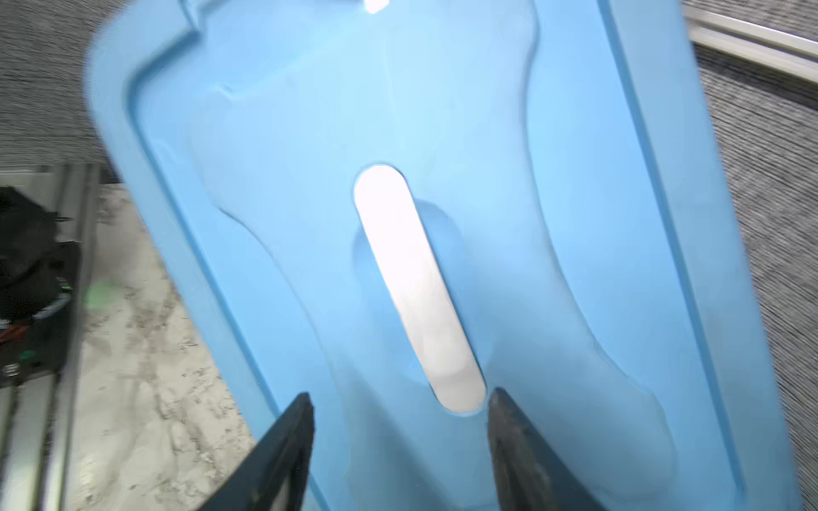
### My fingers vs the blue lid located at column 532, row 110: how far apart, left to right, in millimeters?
51 right

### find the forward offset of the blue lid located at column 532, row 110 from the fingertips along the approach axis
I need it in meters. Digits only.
0.052

